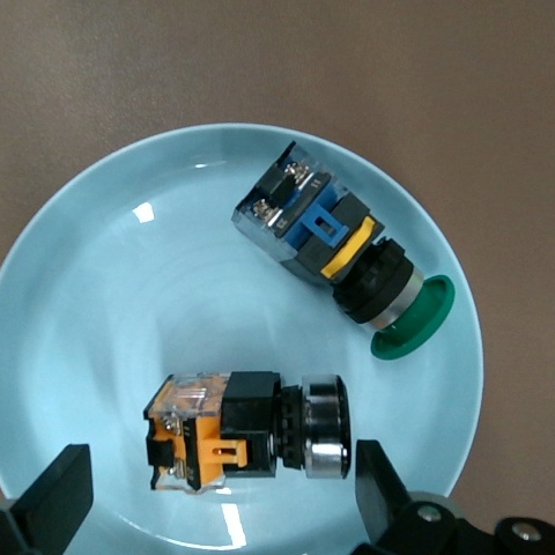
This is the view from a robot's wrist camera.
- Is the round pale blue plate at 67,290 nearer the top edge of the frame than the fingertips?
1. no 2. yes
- 2. yes
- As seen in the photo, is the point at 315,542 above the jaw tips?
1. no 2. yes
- 1. no
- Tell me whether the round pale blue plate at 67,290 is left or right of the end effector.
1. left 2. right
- 1. left
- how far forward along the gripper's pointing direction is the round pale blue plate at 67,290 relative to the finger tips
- 0.5 in
